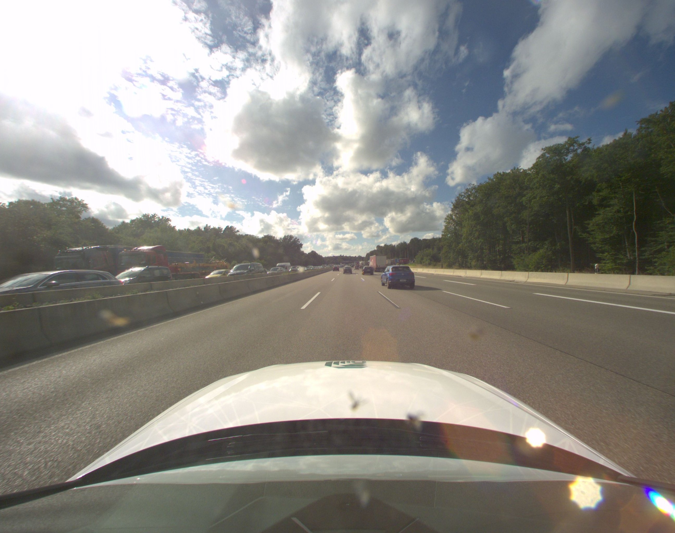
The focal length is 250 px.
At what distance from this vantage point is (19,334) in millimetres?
4694

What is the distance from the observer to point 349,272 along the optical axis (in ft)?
160

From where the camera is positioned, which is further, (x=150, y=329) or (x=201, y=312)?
(x=201, y=312)

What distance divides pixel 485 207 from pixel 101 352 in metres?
78.9

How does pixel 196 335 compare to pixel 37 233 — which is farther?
pixel 37 233

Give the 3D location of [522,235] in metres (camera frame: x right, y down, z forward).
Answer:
(43.10, -6.95, 60.60)

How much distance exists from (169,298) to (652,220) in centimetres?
6957

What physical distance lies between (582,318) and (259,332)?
27.7 ft

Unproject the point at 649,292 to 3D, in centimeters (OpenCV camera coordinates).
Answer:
(1413, 124, 1162)

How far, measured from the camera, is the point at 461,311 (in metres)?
7.97

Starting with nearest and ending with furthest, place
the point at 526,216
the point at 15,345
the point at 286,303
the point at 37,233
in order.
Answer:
the point at 15,345 < the point at 286,303 < the point at 37,233 < the point at 526,216

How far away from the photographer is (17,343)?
180 inches

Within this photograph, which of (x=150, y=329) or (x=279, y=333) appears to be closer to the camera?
(x=279, y=333)

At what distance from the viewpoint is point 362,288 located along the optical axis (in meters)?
17.3

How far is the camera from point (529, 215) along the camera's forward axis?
56.2m

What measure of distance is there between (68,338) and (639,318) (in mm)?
13701

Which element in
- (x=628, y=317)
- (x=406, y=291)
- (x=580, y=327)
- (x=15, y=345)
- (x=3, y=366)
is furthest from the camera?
(x=406, y=291)

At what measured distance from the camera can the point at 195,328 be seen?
21.4ft

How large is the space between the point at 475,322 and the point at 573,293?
32.5 feet

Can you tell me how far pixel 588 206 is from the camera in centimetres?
5148

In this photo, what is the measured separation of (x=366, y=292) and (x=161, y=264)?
18.7 metres

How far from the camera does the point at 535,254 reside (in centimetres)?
5134

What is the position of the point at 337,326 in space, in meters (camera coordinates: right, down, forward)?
(-0.12, 1.55, 6.42)
